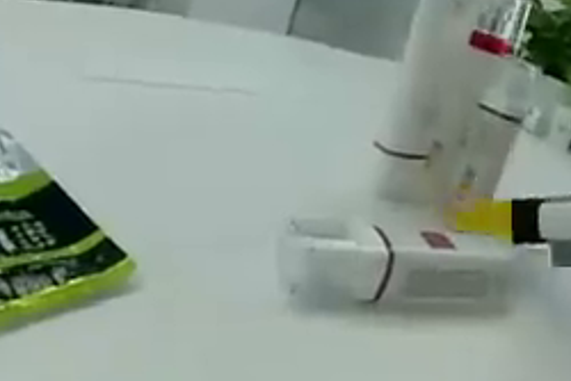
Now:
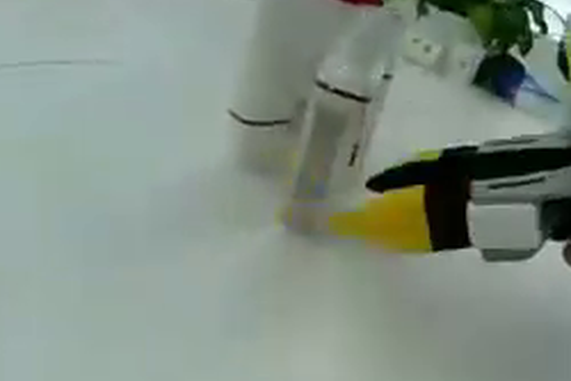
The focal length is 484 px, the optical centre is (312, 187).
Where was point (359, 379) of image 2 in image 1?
[503, 377]
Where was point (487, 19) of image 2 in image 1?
out of view
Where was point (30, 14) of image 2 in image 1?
[155, 43]
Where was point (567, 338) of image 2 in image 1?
out of view
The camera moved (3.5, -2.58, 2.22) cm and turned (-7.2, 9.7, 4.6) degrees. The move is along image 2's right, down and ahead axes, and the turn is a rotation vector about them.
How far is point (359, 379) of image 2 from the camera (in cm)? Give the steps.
Match in image 1: (503, 377)
Lens distortion: too large to triangulate
Estimated depth ≈ 18.2 cm
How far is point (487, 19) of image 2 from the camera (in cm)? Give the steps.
Match in image 1: out of view, so can't triangulate
Estimated depth ≈ 83.7 cm
